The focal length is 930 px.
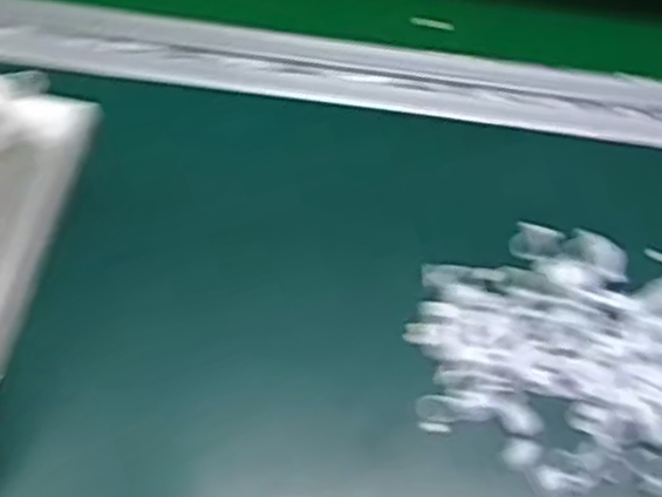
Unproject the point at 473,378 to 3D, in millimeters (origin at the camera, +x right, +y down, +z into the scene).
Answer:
(68, 61, 437)

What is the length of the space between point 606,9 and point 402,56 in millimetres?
144

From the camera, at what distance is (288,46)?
0.53m

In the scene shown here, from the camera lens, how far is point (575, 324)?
0.44m

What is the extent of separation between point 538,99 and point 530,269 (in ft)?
0.36

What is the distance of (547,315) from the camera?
44.9 centimetres

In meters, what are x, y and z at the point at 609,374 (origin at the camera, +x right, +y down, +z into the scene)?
(0.133, 0.060, 0.433)

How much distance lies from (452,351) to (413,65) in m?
0.17

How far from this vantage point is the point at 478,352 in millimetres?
438

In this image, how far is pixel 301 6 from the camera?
0.57 metres

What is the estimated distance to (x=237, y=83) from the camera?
1.716ft

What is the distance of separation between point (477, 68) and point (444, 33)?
0.107 ft

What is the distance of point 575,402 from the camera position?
1.412 feet

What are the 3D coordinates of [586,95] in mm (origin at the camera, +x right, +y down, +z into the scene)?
(144, -86, 509)

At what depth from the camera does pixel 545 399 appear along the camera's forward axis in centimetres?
43.2

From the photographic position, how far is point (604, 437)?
42.4 cm

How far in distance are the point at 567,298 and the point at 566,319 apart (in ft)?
0.04
